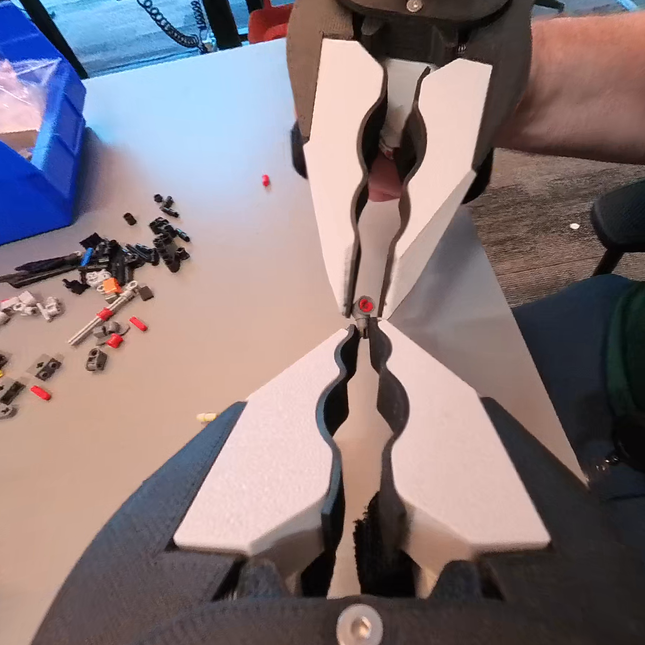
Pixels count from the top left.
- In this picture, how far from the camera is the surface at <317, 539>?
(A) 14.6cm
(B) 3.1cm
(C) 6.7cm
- (C) 6.7cm
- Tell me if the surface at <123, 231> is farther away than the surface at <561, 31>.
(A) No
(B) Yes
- (B) Yes
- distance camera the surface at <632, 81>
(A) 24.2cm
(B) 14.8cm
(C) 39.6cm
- (A) 24.2cm
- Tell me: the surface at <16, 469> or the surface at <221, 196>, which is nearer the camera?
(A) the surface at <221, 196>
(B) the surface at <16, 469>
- (B) the surface at <16, 469>
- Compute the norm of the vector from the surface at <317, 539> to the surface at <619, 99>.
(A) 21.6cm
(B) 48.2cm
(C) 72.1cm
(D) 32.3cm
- (D) 32.3cm
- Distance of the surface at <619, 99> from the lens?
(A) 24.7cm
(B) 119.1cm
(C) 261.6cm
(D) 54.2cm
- (A) 24.7cm
